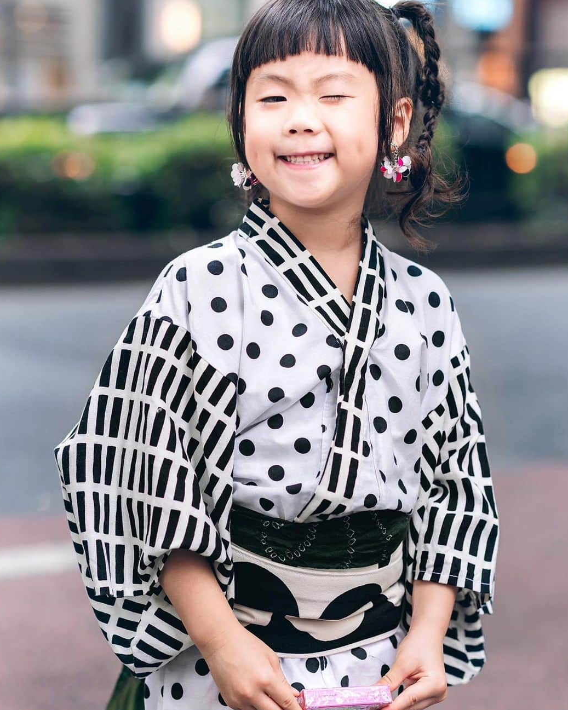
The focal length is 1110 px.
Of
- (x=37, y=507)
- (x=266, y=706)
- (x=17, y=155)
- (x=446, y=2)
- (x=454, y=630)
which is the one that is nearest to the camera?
(x=266, y=706)

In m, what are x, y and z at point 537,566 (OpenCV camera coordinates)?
(0.90, 0.75, 3.94)

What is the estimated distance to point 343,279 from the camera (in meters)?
1.63

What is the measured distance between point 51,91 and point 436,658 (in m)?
21.3

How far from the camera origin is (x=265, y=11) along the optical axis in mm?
1564

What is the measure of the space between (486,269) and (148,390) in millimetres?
9532

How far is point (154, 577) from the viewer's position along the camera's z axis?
1.49 metres

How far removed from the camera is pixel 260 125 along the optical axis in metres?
1.53

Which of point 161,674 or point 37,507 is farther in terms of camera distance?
point 37,507

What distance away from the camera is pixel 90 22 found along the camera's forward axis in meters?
21.6

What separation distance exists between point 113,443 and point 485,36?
19.3m

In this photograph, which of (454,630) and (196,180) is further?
(196,180)

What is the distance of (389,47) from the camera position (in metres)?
1.57

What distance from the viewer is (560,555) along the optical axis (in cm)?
404

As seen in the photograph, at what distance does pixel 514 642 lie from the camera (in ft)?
11.0

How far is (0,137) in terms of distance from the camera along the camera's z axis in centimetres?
1008

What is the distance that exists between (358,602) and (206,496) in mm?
281

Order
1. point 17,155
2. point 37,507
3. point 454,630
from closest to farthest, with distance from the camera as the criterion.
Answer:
point 454,630 → point 37,507 → point 17,155

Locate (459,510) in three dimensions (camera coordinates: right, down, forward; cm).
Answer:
(26, 23, 166)

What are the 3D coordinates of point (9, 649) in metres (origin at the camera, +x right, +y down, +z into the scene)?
(-0.82, 0.88, 3.30)

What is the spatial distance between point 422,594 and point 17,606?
2276 millimetres

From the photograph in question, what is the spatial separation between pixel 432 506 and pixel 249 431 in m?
0.34

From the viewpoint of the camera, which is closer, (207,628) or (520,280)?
(207,628)
